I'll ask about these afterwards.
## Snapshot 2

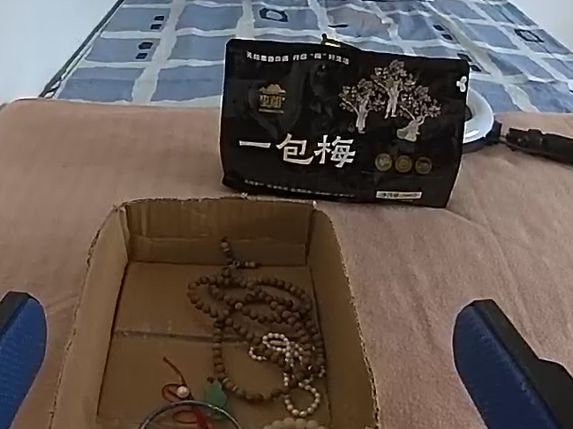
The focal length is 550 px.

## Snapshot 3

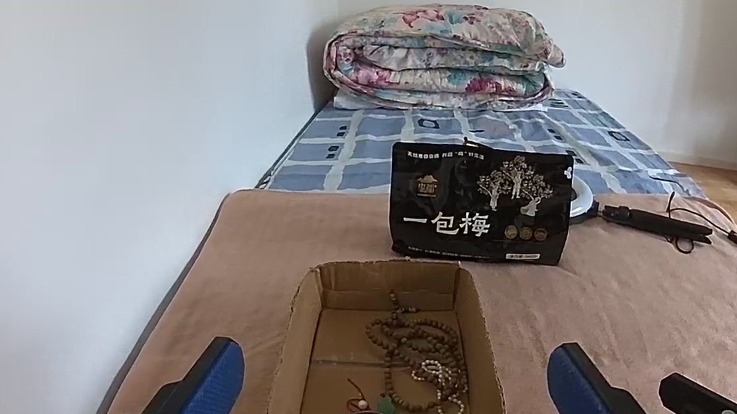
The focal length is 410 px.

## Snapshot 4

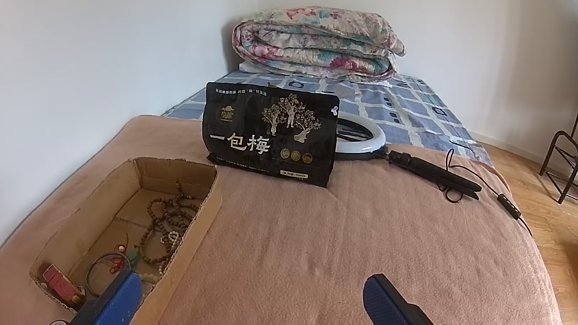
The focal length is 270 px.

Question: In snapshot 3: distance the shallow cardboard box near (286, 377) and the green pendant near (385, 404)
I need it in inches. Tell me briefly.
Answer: Estimated: 3.7 in.

